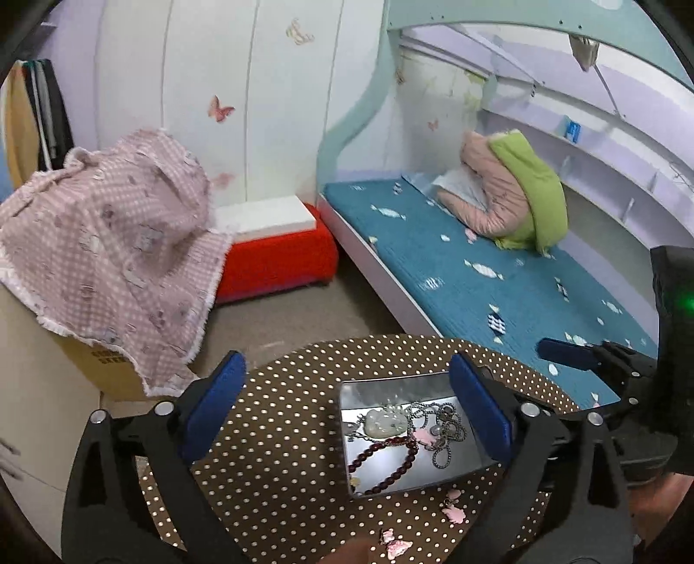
Q: distance camera pixel <238, 421>
A: Roughly 216mm.
Q: In this picture, how far from the camera is the pale jade pendant at <384, 421>?
A: Roughly 229mm.
Q: Tell me by how much pixel <198, 187> is farther from the camera than pixel <524, 347>.
A: Roughly 169mm.
Q: Pixel <198, 187> and the pale jade pendant at <384, 421>: distance?
A: Roughly 977mm.
Q: Between pixel <524, 347> and pixel <485, 174>, how far is it?
A: Roughly 842mm.
Q: Find the difference in distance from the camera, pixel <441, 137> versus pixel <485, 174>.
A: Roughly 388mm.
